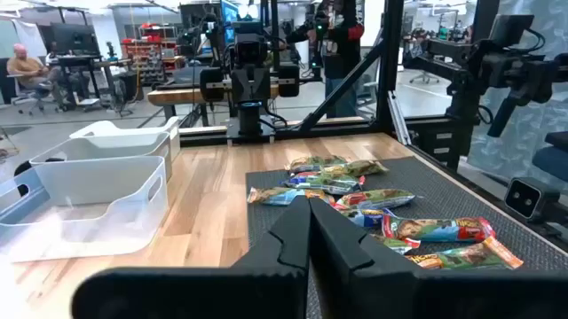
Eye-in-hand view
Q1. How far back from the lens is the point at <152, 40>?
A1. 377.1 centimeters.

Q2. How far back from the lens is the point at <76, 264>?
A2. 35.4 centimeters.

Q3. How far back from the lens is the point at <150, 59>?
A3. 384.6 centimeters.

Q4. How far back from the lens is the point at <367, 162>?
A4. 55.3 centimeters.

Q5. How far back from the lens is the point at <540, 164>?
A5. 151.4 centimeters.

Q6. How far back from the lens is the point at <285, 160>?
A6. 63.8 centimeters.

